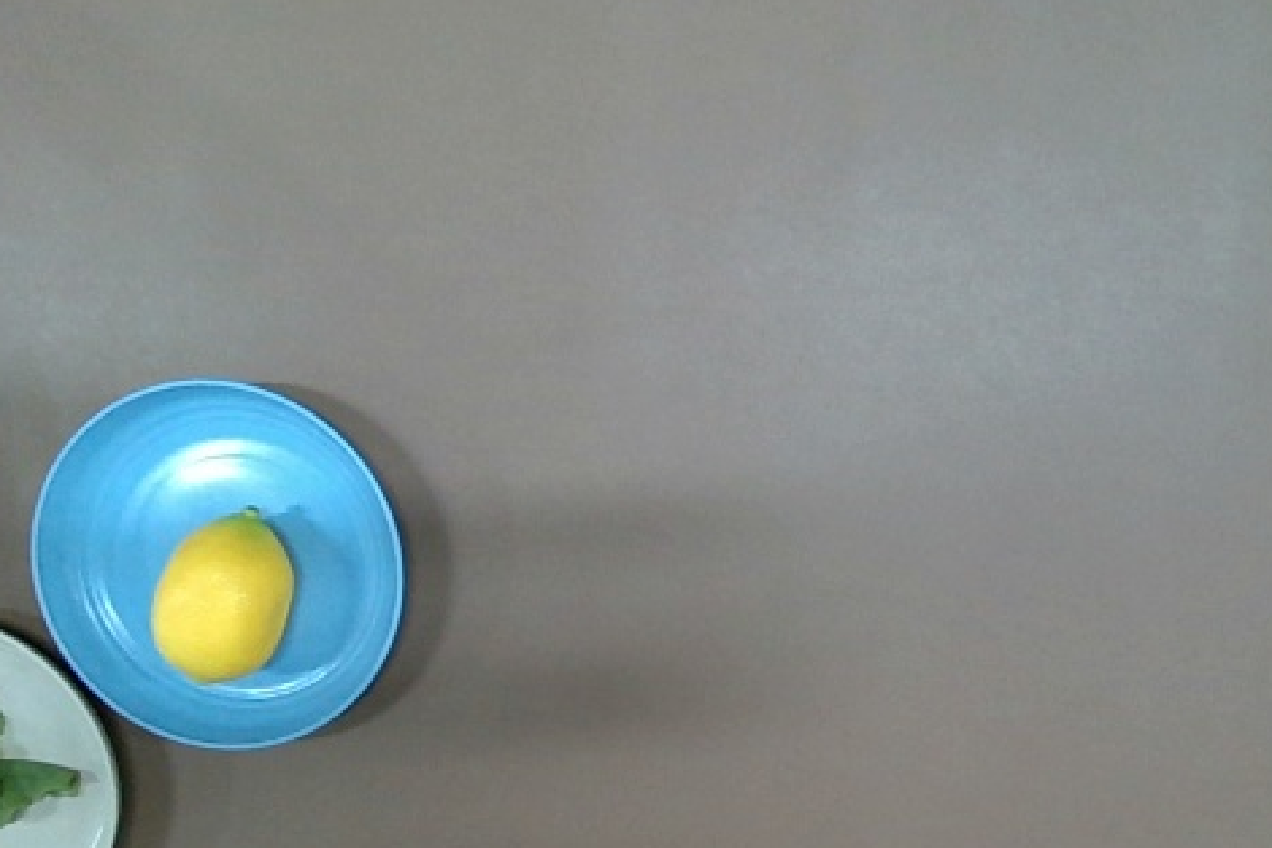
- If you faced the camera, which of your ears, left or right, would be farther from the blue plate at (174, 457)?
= left
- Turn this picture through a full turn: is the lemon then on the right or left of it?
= left
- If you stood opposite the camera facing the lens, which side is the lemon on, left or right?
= right
